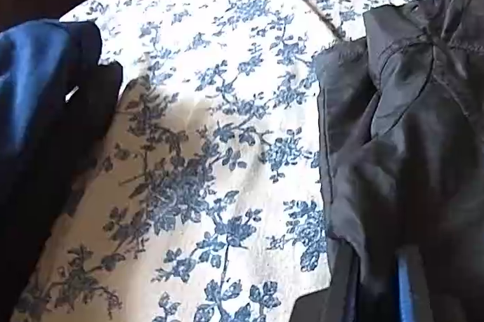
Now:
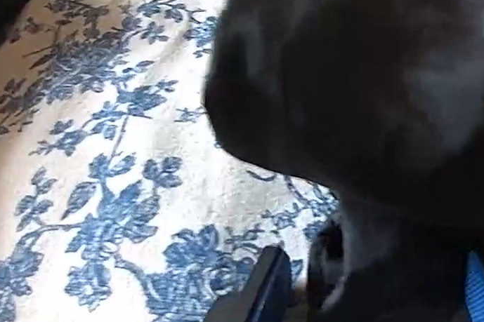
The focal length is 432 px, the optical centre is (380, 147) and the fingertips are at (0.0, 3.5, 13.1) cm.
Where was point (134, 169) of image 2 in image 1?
[242, 294]
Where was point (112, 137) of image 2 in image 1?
[219, 266]
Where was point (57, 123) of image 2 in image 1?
[168, 251]
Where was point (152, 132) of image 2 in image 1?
[250, 261]
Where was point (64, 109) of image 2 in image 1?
[171, 239]
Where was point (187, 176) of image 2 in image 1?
[283, 297]
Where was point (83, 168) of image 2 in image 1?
[199, 292]
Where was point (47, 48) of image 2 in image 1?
[140, 175]
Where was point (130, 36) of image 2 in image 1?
[212, 163]
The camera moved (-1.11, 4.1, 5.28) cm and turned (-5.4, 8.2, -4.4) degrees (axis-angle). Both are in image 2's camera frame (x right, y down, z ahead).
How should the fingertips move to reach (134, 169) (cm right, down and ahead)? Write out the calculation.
Match in image 1: (242, 294)
Lens distortion: too large to triangulate
Depth by eye ~ 14.5 cm
Right of the camera ~ -9.4 cm
Down from the camera ~ 0.9 cm
From the fingertips = (right, down, depth) - fingertips = (-9.4, 0.9, 14.5) - (0.0, 3.5, 13.1) = (-9.4, -2.6, 1.4) cm
Between the fingers? no
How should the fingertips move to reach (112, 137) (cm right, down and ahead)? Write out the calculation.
Match in image 1: (219, 266)
Lens distortion: too large to triangulate
Depth by eye ~ 15.5 cm
Right of the camera ~ -11.2 cm
Down from the camera ~ -0.4 cm
From the fingertips = (right, down, depth) - fingertips = (-11.2, -0.4, 15.5) - (0.0, 3.5, 13.1) = (-11.2, -3.9, 2.4) cm
Between the fingers? no
